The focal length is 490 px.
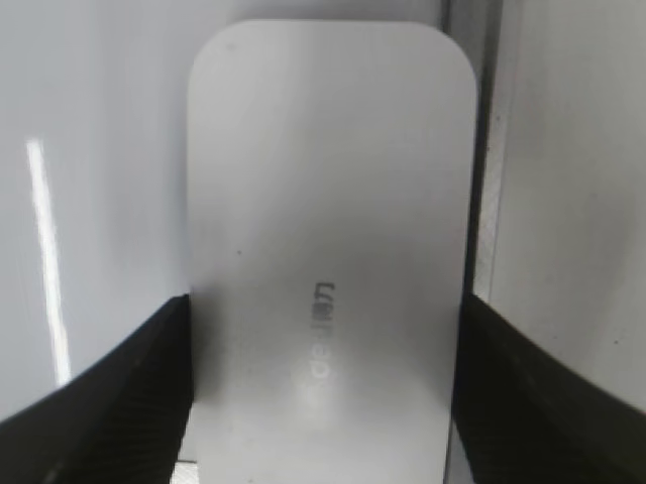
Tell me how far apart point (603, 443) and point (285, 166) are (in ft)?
0.240

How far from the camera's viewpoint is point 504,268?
0.492ft

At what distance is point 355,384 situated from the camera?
0.112m

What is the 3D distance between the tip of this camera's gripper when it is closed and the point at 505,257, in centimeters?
6.4

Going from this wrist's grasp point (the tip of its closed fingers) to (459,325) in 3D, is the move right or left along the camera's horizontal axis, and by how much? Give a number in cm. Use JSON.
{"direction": "right", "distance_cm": 3.0}

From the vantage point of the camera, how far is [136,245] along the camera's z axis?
0.151 m

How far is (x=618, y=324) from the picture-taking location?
0.151 metres

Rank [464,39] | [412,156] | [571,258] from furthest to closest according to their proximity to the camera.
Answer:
[571,258]
[464,39]
[412,156]

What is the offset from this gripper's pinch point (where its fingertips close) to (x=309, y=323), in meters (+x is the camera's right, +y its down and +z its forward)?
(-0.002, -0.003, -0.011)

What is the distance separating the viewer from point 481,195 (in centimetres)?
13.8

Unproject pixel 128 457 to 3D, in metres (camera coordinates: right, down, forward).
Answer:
(-0.030, 0.036, 0.077)

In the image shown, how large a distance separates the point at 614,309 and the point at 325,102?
11.1 centimetres

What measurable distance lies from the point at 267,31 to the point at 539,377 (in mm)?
83

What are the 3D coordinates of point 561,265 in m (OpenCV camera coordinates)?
(0.070, 0.012, 0.149)

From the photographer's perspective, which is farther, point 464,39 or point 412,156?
point 464,39

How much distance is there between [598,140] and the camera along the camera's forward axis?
140 mm

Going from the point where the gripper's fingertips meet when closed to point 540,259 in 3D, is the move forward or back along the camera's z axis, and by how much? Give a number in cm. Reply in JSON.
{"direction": "forward", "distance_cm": 2.8}

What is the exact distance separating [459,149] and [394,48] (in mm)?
25

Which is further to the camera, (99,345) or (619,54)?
(99,345)

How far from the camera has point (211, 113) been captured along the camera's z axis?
0.106 meters

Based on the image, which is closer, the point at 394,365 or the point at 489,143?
the point at 394,365

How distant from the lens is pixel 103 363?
0.086 meters

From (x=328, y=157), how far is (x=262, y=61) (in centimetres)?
2.4

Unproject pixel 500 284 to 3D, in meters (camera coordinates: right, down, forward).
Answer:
(0.053, 0.019, 0.151)

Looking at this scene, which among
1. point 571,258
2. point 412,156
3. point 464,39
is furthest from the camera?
point 571,258

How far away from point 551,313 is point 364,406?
7.3 centimetres

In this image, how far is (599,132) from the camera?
140 millimetres
